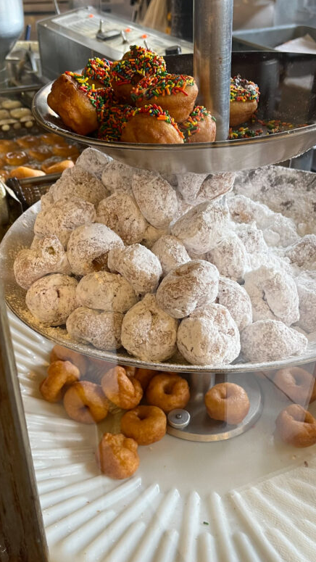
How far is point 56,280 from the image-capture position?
712mm

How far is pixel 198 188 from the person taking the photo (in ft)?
2.39

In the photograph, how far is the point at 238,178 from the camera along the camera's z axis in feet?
2.81

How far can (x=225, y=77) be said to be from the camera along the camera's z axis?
1.90 feet

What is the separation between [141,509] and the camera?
536 mm

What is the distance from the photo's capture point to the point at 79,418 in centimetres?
62

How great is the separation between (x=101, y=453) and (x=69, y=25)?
0.69m

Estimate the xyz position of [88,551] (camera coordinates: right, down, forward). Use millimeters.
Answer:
(-59, 229, 500)

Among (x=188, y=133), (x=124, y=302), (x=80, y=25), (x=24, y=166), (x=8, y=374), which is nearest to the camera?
(x=8, y=374)

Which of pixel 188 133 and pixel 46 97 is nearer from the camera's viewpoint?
pixel 188 133

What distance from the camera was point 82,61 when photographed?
3.33 feet

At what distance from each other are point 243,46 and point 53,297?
1.72 feet

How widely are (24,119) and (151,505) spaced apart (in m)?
1.14

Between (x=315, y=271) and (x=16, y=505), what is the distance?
50 centimetres

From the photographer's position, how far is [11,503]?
0.33 m

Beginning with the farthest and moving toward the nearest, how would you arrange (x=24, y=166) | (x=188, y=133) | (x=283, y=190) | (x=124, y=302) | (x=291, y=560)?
(x=24, y=166) → (x=283, y=190) → (x=124, y=302) → (x=188, y=133) → (x=291, y=560)

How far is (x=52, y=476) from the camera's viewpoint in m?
0.53

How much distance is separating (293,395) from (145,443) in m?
0.17

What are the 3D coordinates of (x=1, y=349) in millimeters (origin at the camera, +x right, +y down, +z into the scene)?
(-72, 31, 273)

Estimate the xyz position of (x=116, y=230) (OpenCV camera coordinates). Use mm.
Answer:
(-52, -62, 745)

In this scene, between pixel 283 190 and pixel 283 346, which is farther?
pixel 283 190

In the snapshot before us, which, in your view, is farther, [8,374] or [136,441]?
[136,441]

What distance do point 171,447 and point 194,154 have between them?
12.1 inches
